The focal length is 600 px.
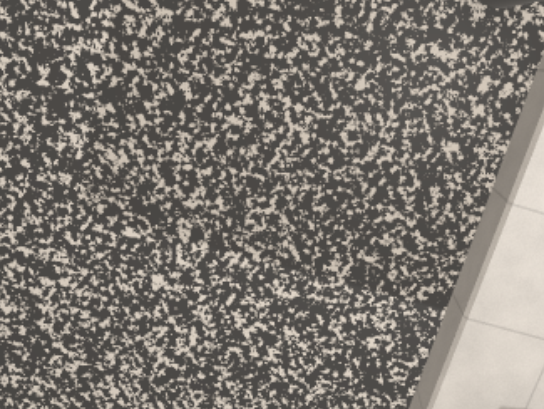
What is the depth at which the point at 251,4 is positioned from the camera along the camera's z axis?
0.989m

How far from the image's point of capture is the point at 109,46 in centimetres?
102.8

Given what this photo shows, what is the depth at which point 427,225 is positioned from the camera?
1051 mm

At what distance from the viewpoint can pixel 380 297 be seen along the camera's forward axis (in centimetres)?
109.4

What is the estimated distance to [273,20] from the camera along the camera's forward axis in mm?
992

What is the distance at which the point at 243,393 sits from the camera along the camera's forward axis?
3.842 feet

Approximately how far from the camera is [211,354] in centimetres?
115.6

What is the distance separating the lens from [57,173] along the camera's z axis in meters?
1.092

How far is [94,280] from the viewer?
1.138m
